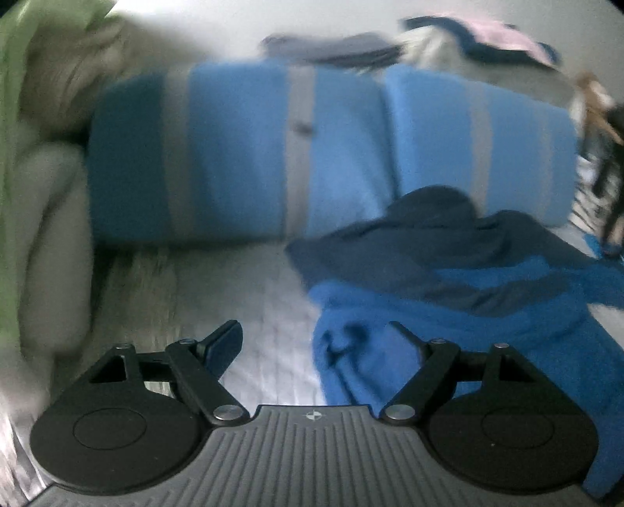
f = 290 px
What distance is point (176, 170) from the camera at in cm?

38.8 centimetres

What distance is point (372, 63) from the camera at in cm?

48.8 centimetres

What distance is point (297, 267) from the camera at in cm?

45.1 centimetres

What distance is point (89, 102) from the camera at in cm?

33.3 centimetres

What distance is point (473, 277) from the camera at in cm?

42.6 centimetres

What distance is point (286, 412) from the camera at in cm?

6.1 centimetres

